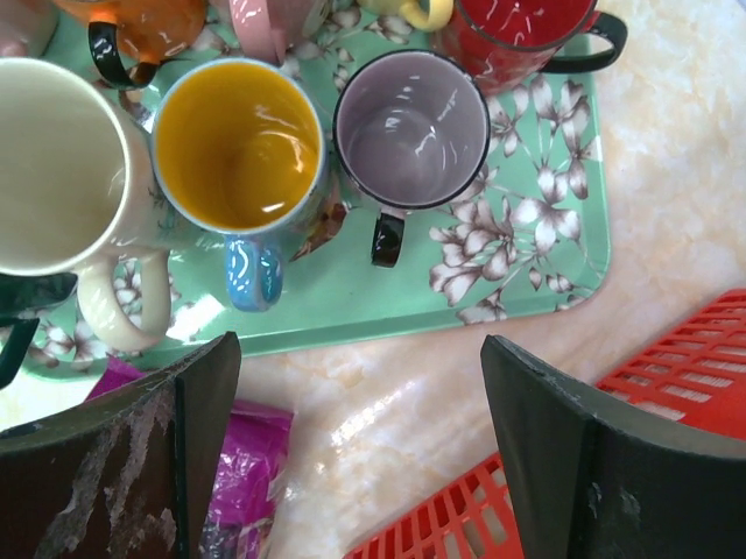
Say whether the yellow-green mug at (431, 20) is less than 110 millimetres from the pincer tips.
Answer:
No
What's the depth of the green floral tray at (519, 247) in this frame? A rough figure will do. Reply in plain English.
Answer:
The distance from the camera to the green floral tray is 351 millimetres.
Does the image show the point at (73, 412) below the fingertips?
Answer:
Yes.
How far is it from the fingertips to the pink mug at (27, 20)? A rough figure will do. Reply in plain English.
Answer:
Measured at the fingertips, my distance to the pink mug at (27, 20) is 319 millimetres.
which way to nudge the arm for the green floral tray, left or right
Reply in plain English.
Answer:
For alignment with the green floral tray, the direction of travel is right.
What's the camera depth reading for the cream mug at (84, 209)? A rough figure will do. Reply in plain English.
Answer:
In this image, the depth of the cream mug at (84, 209) is roughly 289 millimetres.
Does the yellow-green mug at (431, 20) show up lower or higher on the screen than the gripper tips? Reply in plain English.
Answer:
In the photo, the yellow-green mug at (431, 20) appears higher than the gripper tips.
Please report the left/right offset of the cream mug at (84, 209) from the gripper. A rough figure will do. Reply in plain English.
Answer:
Compared with the fingertips, the cream mug at (84, 209) sits off to the side by 180 millimetres to the left.
